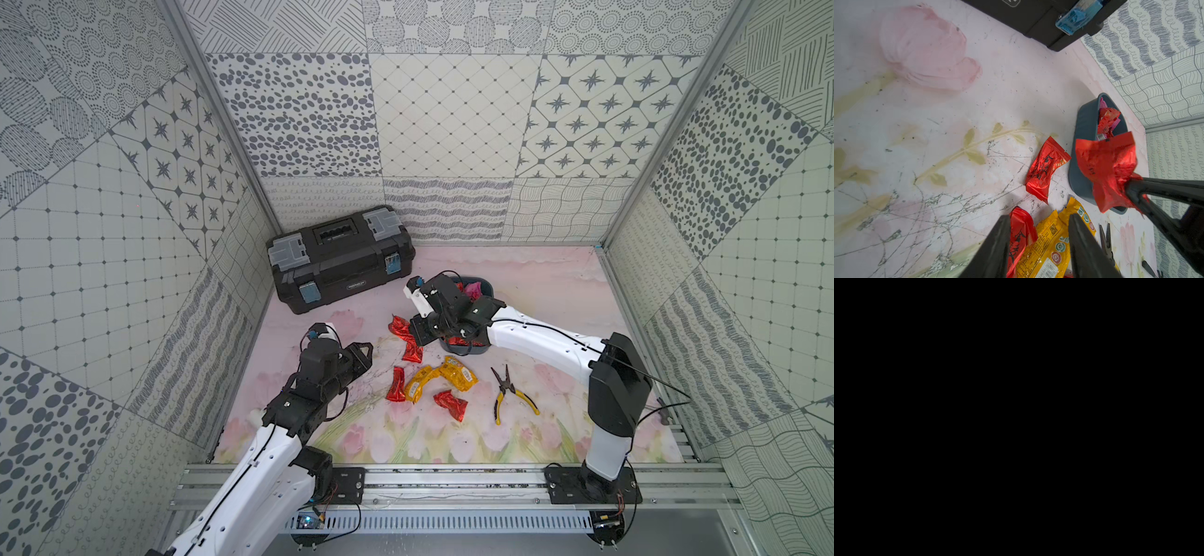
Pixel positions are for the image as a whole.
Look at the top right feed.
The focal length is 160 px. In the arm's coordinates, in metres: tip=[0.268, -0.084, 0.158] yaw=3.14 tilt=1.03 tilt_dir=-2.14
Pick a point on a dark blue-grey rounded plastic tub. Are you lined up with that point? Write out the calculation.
Dark blue-grey rounded plastic tub: pixel (1083, 124)
Going straight down, the gripper lands at: (964, 208)
Gap right in the image ≈ 0.227 m
Gap up in the image ≈ 0.154 m
Image right, in the arm's axes = (cos(yaw), sin(yaw)) = (cos(3.14), sin(3.14)) = (-1.000, 0.002)
Image up, in the arm's axes = (-sin(yaw), cos(yaw)) = (-0.002, -1.000)
Move = gap right × image right + gap up × image up = 0.227 × (-1.000, 0.002) + 0.154 × (-0.002, -1.000) = (-0.227, -0.154) m
Target = tip + move = (0.268, -0.084) + (-0.227, -0.154) = (0.041, -0.238) m
Distance to move = √((-0.227)² + (-0.154)²) = 0.274 m
Lined up (within 0.02 m)? 0.274 ≥ 0.02, so no
